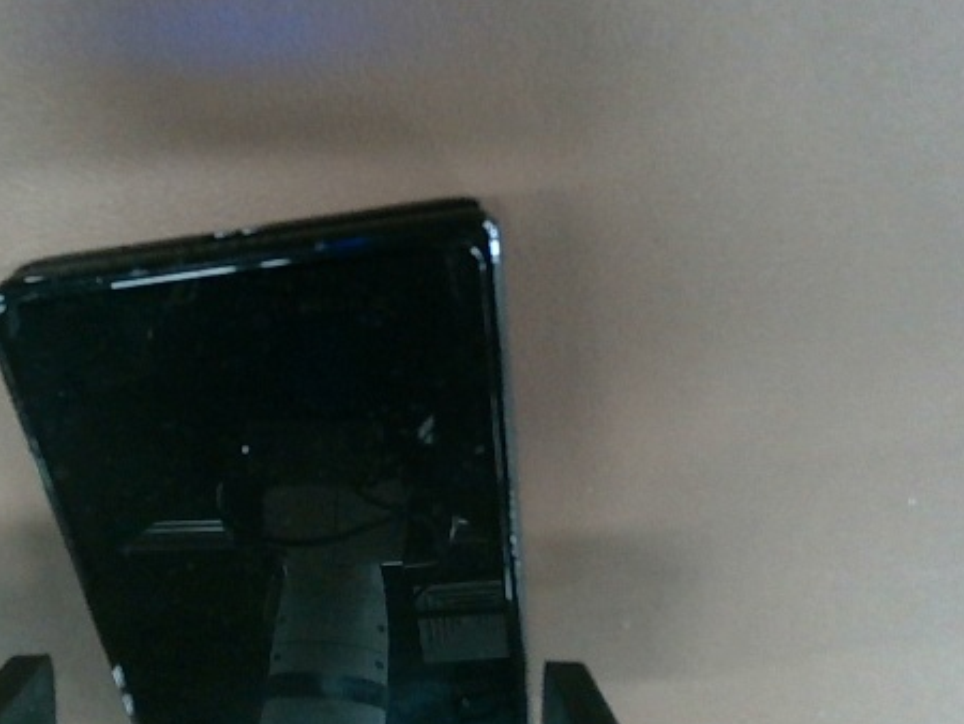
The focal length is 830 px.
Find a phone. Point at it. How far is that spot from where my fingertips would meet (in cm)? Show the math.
Where the fingertips would meet: pixel (306, 680), depth ~ 16.4 cm
Phone: pixel (262, 412), depth ~ 12.3 cm
Ahead = object depth - fingertip depth = 12.3 - 16.4 = -4.1 cm
Right of the fingertips ~ -0.4 cm
Down from the fingertips ~ -5.5 cm
Straight-line distance = sqrt(ahead**2 + right**2 + down**2) = sqrt((-4.1)**2 + (-0.4)**2 + (-5.5)**2) = 6.9 cm
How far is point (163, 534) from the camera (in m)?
0.13
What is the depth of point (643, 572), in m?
0.15
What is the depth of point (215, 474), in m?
0.13
